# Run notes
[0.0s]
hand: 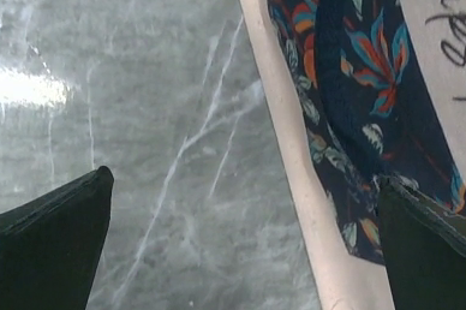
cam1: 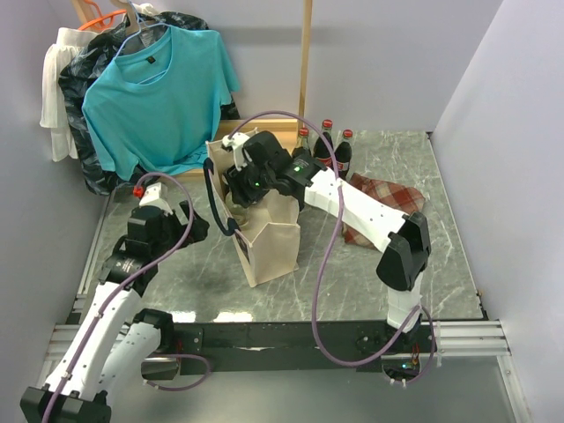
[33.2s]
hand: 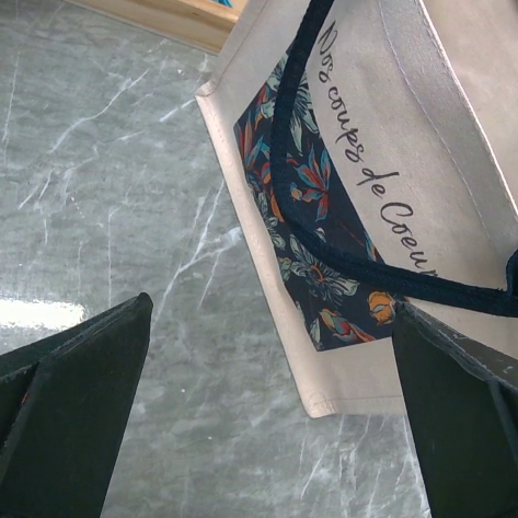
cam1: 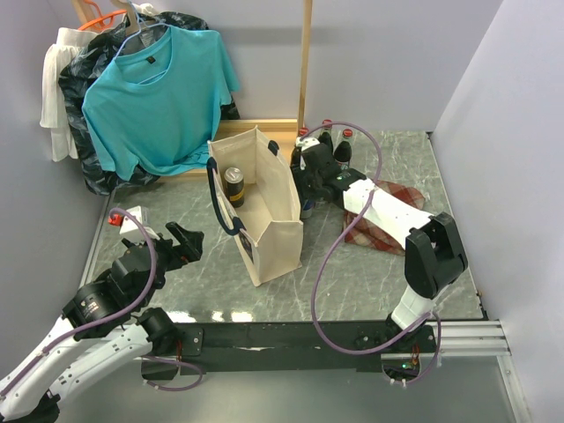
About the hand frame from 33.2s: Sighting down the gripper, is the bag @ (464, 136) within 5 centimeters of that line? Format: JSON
{"answer": false}
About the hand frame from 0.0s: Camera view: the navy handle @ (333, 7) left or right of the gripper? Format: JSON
{"answer": "right"}
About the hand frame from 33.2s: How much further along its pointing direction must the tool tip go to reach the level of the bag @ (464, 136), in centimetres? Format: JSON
{"answer_cm": 8.3}
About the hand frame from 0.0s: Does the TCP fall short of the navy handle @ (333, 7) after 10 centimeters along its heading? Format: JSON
{"answer": false}
